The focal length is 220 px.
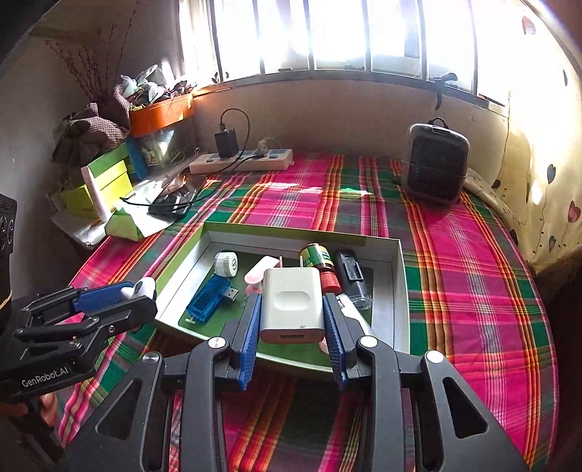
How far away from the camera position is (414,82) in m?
0.352

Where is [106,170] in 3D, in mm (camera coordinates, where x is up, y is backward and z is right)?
(188, -409, -470)

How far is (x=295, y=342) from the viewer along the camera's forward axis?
106 mm

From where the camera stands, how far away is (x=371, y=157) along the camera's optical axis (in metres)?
0.488

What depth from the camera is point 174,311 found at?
0.210 meters

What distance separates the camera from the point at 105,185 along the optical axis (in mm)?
412

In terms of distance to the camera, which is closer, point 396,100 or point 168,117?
point 396,100

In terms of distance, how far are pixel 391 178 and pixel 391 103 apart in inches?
7.79

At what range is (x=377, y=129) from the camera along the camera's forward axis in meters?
0.459

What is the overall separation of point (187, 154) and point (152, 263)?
0.495 meters

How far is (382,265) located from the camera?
0.235m

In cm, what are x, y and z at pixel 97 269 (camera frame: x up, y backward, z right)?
(-4.3, -27.4, -32.6)

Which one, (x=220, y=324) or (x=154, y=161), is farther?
(x=154, y=161)

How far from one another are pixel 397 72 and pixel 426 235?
16.14 inches

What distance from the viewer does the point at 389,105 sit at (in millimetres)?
412

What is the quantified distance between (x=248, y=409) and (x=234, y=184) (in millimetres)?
387

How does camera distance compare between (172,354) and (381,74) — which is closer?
(172,354)
